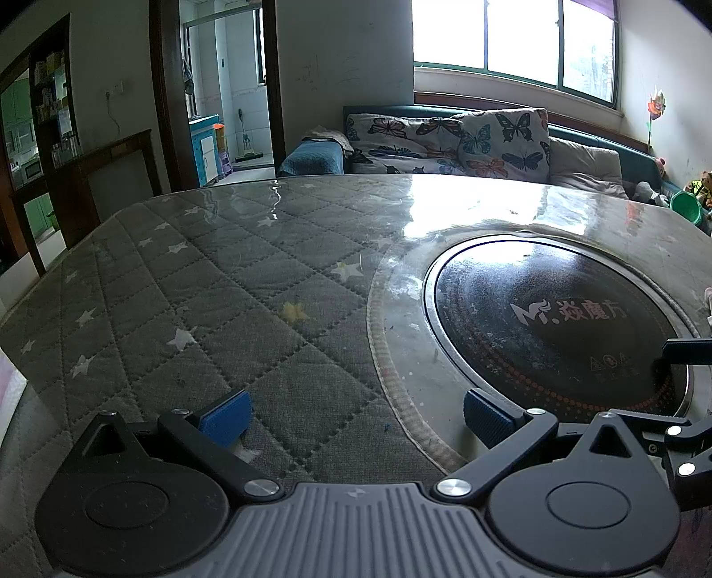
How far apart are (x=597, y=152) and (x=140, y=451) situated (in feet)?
7.502

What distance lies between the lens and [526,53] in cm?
179.1

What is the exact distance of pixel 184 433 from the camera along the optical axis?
3.15 inches

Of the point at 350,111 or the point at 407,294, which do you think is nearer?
the point at 407,294

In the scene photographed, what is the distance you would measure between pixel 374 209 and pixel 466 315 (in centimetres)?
19.7

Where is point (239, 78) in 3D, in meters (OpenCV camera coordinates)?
(-1.455, -2.875, 3.112)

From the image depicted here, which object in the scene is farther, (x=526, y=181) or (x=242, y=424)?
(x=526, y=181)

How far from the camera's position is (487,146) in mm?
1502

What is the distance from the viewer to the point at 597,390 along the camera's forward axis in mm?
159

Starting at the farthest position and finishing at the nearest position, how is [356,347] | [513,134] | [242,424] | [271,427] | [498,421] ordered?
[513,134] > [356,347] > [271,427] > [242,424] > [498,421]

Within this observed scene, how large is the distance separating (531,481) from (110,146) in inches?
82.77

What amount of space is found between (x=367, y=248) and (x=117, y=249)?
0.319 metres

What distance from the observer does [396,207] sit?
0.367m

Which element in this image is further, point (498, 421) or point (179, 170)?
point (179, 170)

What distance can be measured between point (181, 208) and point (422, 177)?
0.365 metres

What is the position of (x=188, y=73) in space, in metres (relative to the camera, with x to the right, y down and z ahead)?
(-1.832, -2.598, 2.513)

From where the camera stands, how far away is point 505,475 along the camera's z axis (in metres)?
0.066

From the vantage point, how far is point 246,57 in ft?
9.612

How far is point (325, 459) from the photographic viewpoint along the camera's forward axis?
13.8cm

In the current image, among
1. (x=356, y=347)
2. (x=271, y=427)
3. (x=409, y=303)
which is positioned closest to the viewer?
(x=271, y=427)

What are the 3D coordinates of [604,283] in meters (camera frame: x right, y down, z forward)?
(0.233, -0.028, 0.247)

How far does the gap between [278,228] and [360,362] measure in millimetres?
205

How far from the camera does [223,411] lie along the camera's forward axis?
0.109 metres
